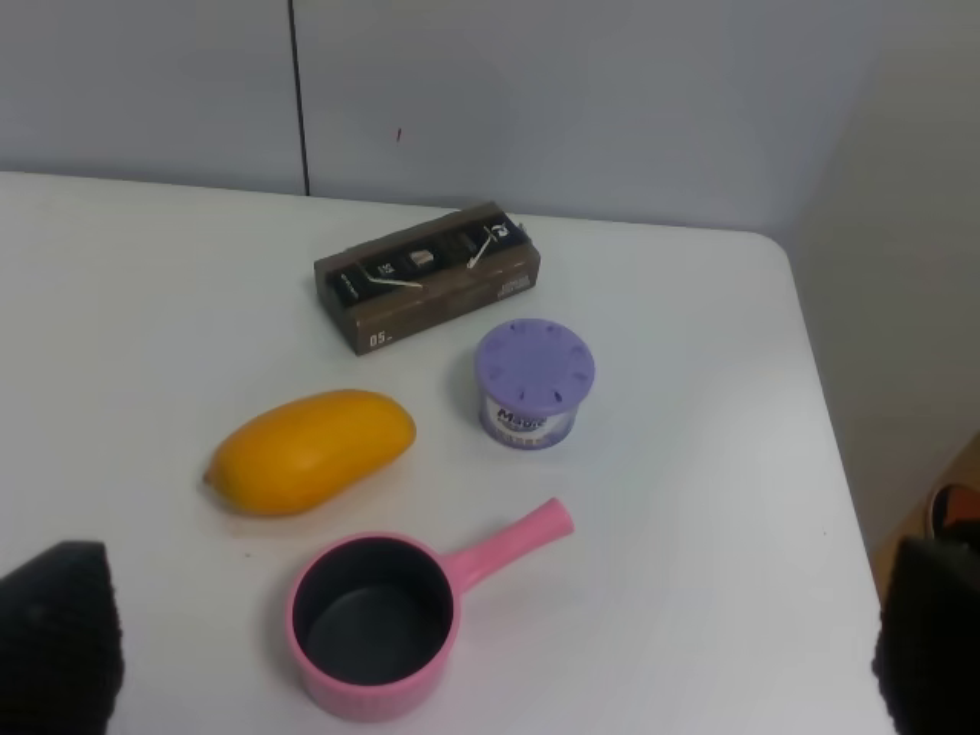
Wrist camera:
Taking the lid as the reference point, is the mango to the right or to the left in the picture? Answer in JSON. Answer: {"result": "left"}
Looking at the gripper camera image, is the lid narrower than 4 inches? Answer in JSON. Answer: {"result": true}
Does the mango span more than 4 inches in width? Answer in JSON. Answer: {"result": false}
